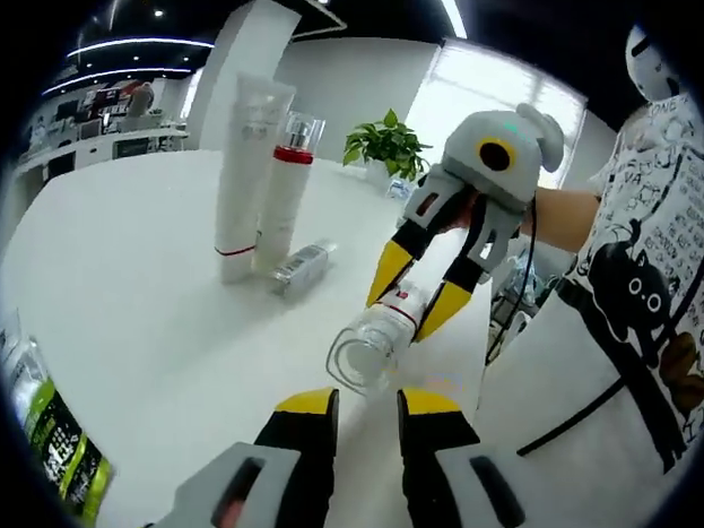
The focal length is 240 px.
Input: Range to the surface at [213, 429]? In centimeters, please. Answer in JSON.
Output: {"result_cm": 9.8}
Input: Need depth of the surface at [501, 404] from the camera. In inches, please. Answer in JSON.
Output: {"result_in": 5.4}
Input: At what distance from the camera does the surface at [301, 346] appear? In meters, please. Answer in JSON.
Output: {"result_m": 0.182}
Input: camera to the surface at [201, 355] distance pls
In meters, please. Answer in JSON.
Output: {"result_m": 0.138}
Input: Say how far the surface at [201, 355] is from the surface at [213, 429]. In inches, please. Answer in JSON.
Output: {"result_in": 2.2}
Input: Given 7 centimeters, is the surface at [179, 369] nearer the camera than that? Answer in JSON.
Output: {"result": false}
